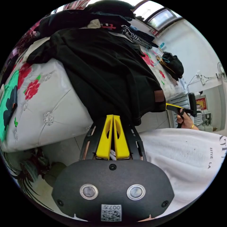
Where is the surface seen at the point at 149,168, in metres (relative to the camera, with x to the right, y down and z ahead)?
(0.031, 0.047, 0.042)

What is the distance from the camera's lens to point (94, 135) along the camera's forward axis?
0.080 metres

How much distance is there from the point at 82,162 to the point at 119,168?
0.109 feet

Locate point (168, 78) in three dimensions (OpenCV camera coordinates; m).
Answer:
(0.533, -0.364, 0.455)

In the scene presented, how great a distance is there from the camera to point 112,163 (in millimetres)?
48

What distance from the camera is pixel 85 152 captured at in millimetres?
61

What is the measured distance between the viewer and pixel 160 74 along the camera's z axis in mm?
386

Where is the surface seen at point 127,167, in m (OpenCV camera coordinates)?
(0.011, 0.043, 0.045)

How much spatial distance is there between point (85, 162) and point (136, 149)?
0.173 ft

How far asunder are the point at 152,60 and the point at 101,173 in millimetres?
697

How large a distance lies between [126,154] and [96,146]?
0.033 metres

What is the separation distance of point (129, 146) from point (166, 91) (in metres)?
0.503

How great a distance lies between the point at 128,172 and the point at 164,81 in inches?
22.99

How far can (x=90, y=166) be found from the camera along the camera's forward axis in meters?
0.045

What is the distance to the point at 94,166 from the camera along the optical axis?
46 mm

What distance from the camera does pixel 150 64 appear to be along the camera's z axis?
354 mm

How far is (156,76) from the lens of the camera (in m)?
0.350

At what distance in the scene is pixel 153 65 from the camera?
0.369 metres
